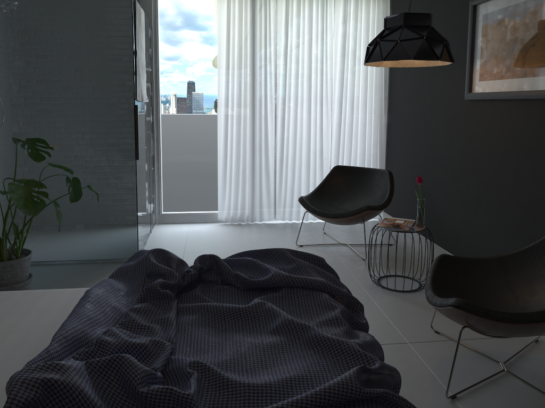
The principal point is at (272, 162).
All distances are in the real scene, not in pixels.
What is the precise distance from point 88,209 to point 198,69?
1.93m

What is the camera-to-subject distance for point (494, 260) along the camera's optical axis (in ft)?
8.51

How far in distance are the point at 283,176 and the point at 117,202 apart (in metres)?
1.91

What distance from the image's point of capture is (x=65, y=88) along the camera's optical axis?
3609 mm

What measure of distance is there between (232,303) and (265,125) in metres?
3.28

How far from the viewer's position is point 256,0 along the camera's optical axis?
4846 mm

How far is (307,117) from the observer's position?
16.5ft

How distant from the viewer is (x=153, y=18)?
4.77 m

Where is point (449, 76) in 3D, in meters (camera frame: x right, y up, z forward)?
(1.43, 0.69, 3.80)

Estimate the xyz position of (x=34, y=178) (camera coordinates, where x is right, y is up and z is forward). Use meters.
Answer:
(-1.85, -0.13, 3.66)

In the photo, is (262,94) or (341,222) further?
(262,94)

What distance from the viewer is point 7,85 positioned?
3553 mm

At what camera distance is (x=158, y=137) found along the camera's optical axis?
4.92m

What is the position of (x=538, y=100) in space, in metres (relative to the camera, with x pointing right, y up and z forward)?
(1.57, 0.37, 2.77)

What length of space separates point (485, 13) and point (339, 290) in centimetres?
248

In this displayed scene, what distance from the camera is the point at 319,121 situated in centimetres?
506

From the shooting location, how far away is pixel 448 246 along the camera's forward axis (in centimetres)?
383

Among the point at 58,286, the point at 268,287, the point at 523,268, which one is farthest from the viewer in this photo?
the point at 58,286

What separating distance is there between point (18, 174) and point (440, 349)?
10.5 ft

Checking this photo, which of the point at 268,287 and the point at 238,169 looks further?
the point at 238,169

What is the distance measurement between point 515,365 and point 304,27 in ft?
11.9

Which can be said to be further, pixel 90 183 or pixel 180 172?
pixel 180 172

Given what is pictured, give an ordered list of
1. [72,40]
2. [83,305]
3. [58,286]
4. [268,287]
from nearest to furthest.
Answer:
[83,305] → [268,287] → [58,286] → [72,40]
